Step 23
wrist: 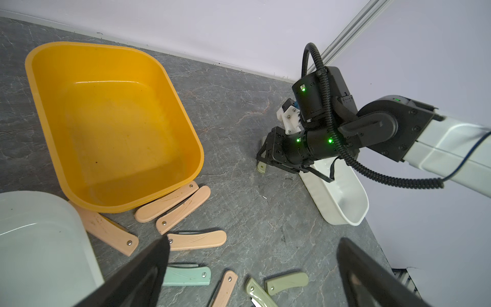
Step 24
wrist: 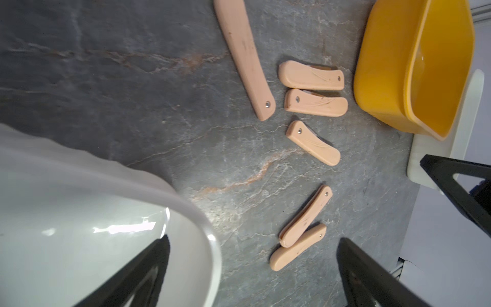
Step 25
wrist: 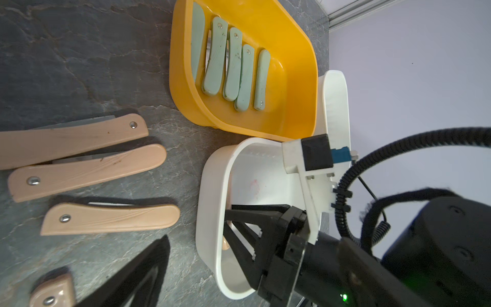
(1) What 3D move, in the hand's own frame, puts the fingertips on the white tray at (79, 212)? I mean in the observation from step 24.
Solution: left: 108mm / up: 5mm / forward: 20mm
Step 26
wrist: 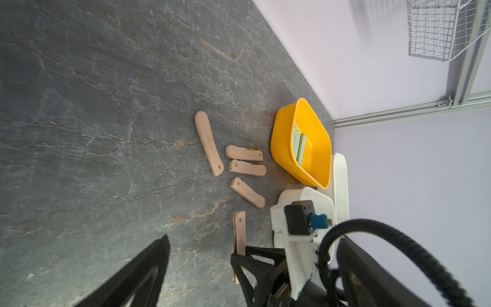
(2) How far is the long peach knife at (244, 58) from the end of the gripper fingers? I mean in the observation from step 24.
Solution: 128mm
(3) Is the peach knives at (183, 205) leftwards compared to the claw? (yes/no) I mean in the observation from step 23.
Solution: yes
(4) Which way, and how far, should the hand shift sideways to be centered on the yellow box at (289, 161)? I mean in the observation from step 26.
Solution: right: 92mm
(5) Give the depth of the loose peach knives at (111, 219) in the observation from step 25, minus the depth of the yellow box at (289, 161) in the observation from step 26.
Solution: -228mm
